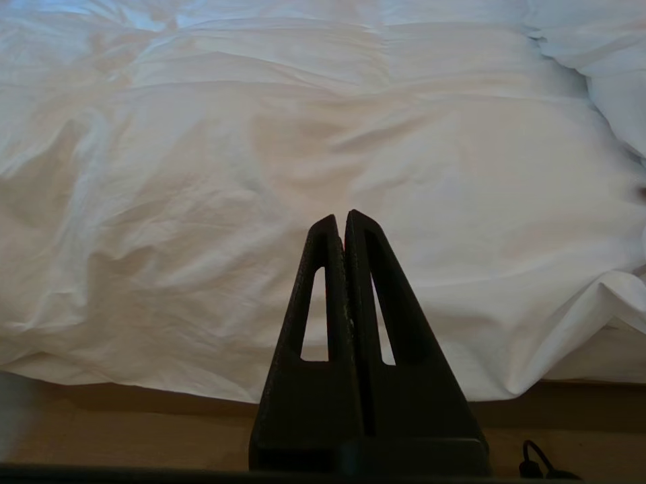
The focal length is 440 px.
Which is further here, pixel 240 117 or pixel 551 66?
pixel 551 66

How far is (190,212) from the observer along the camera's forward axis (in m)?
0.364

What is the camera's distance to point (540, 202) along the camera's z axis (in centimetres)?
35.8

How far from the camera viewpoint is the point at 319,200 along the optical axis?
0.367m

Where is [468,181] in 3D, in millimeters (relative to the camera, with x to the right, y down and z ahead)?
(121, -51, 371)

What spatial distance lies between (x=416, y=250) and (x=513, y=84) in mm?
236

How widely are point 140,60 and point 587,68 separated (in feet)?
1.562

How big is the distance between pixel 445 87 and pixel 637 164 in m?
0.185

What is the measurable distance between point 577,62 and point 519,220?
0.704 ft

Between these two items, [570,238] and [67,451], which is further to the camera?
[67,451]

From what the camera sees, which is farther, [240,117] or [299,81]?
[299,81]

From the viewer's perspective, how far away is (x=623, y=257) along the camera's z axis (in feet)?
1.155

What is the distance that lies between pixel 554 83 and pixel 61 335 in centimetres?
56.5

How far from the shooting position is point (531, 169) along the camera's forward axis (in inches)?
14.79

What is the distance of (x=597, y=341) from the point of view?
347 mm

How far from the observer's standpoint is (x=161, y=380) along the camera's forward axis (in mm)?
428

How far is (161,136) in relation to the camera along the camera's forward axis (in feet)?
1.232

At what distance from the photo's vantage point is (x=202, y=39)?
1.788ft

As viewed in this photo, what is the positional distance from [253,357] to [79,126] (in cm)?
26.1

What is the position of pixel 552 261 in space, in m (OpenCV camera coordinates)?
(0.177, 0.015, 0.345)

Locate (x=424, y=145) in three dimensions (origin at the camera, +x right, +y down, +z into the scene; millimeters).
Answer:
(89, -85, 390)

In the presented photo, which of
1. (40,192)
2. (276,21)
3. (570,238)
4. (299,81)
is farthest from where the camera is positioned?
(276,21)

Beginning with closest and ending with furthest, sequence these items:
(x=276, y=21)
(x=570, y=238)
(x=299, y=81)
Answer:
(x=570, y=238), (x=299, y=81), (x=276, y=21)
